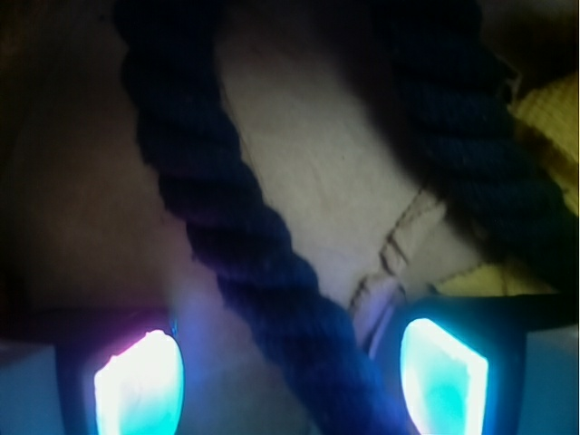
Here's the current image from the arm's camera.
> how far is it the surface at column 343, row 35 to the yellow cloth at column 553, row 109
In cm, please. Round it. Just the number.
5
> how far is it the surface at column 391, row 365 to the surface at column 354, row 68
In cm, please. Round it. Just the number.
7
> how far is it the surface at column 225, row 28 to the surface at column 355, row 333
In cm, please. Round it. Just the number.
8
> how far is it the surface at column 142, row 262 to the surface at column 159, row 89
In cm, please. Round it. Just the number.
4
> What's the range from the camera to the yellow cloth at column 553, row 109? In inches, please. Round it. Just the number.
2
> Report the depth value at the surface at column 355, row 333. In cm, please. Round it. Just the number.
7
